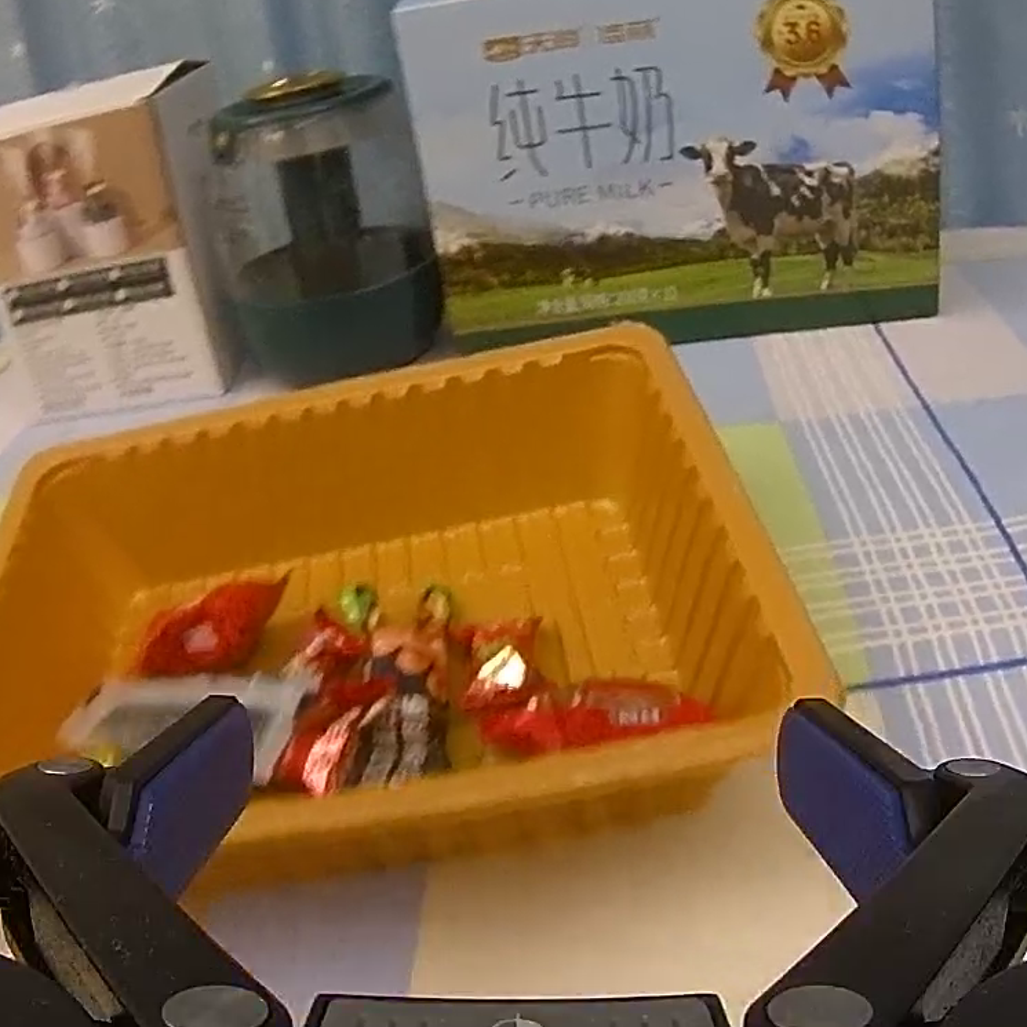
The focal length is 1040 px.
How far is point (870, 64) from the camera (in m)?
0.470
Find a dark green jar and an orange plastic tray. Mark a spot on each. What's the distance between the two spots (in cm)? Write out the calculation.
Dark green jar: pixel (323, 225), depth: about 53.1 cm
Orange plastic tray: pixel (560, 480), depth: about 42.1 cm
Offset across the image: about 17.9 cm
Depth offset = 53.1 - 42.1 = 11.0 cm
Distance = sqrt(offset across the image^2 + depth offset^2) = sqrt(17.9^2 + 11.0^2) = 21.0 cm
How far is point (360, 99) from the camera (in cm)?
51.1
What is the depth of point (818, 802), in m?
0.113
